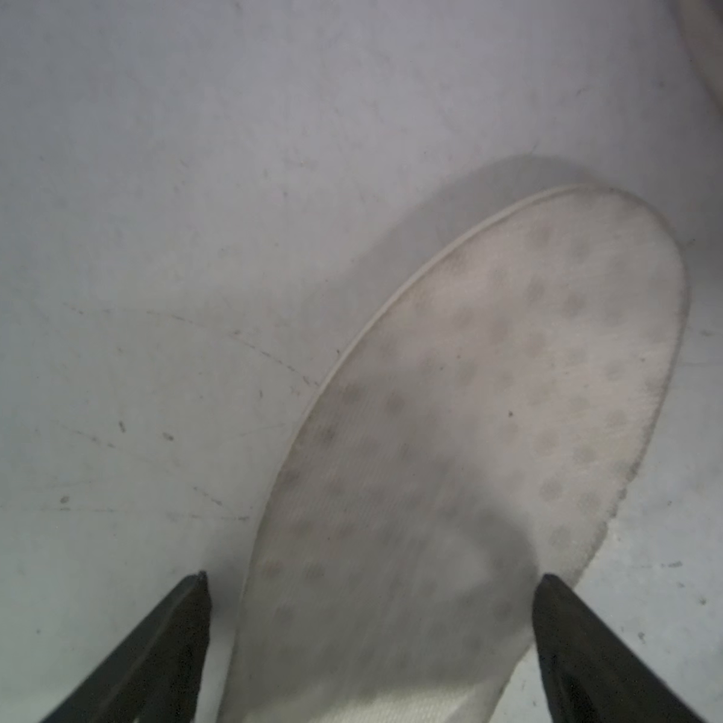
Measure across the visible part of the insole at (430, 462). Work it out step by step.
Real size: about 7.3 cm
Opposite edges: (313, 406), (600, 544)
Size in the image = sqrt((600 - 313)^2 + (544 - 406)^2) = 318 px
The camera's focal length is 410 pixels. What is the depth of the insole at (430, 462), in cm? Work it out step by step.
Distance from the camera = focal length * real size / size in the image = 410 * 7.3 / 318 = 9.4 cm
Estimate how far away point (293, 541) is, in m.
0.09
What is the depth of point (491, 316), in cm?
8.4
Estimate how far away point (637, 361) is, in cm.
8.8
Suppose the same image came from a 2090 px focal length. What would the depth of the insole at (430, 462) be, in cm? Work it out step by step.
Distance from the camera = focal length * real size / size in the image = 2090 * 7.3 / 318 = 48.0 cm
